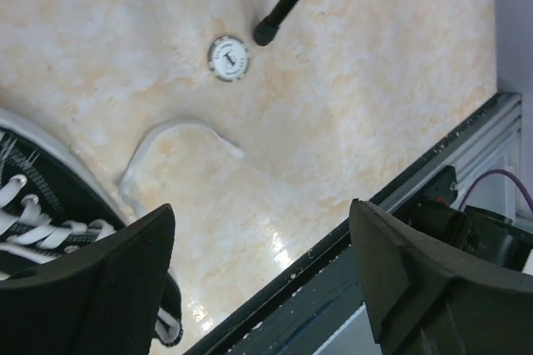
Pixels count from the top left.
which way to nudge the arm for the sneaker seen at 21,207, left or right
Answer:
left
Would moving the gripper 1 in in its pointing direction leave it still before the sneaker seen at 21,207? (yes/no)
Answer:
yes
